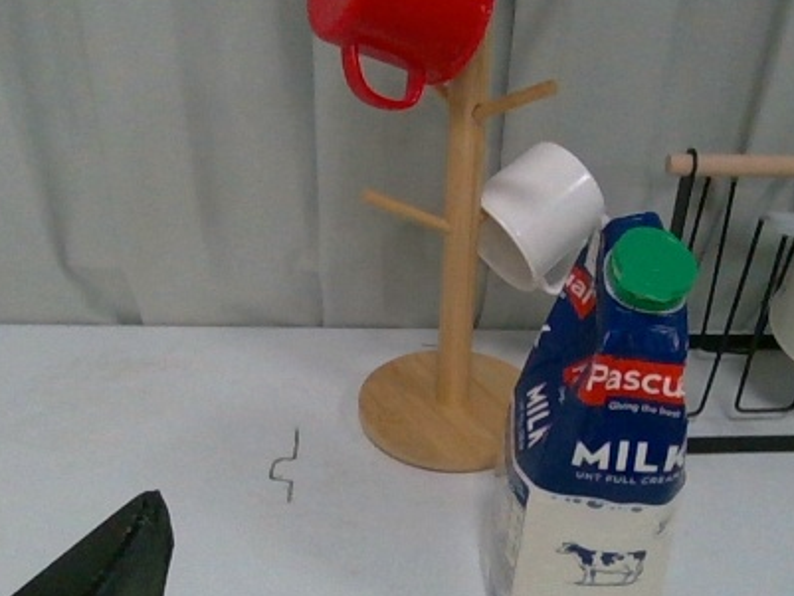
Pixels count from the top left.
**If someone wants the gripper to touch the cup, which way, left or right, should they move it in the camera's view?**
right

**Cutting a taut straight cable from the camera to each object, which object, the green cap at [650, 268] or the wooden mug tree, gets the longer cable?**
the wooden mug tree

**If pixel size alone were used to judge real size, would that method underestimate or overestimate the green cap at [650, 268] relative to the cup?**
overestimate

**If the gripper slid straight sideways into the cup, which side of the cup, as the camera sees it, would take the hit, right or left?**
left

**Camera's view: is leftward or rightward the way to push the wooden mug tree so it ends up touching the green cap at [650, 268]?**
rightward

**From the camera's perspective, is 'to the left of the wooden mug tree' a wrong description of where the green cap at [650, 268] is?**
yes

